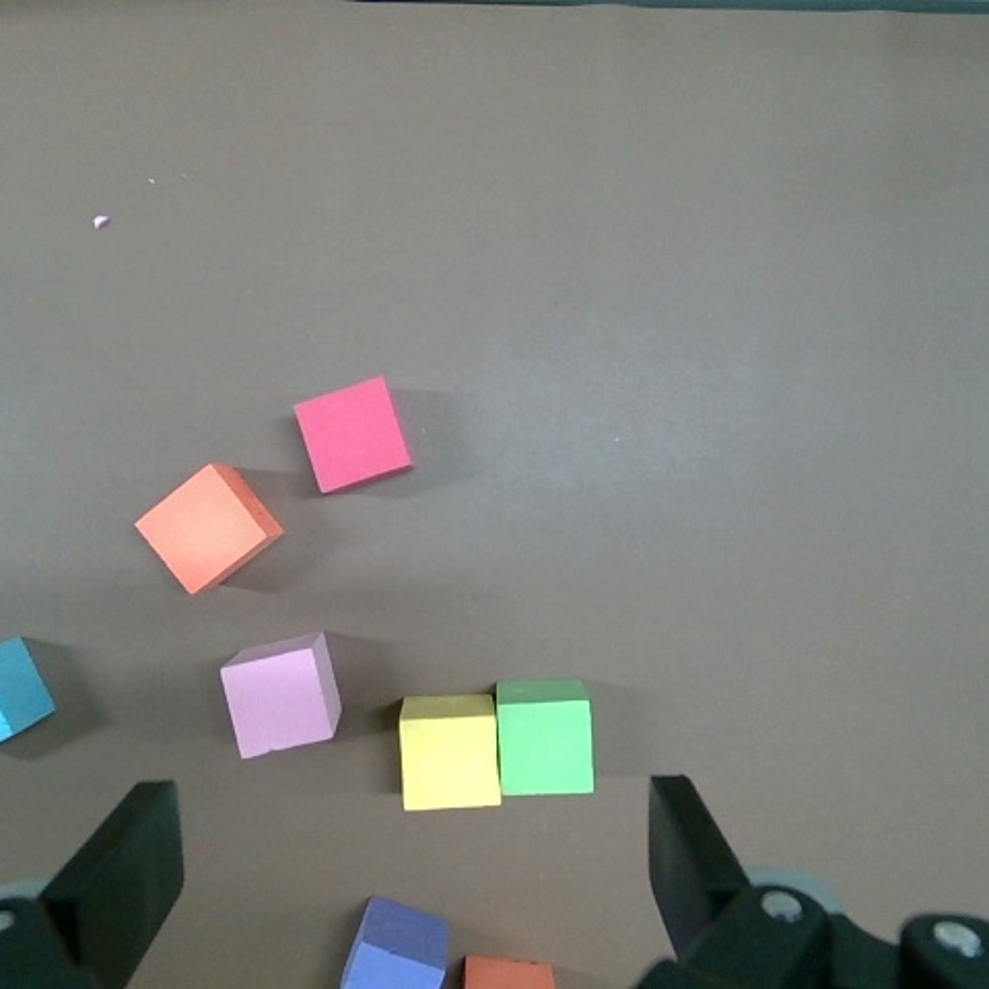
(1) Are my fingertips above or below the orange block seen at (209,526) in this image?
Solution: Below.
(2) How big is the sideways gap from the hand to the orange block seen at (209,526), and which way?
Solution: Left: 14.8 centimetres.
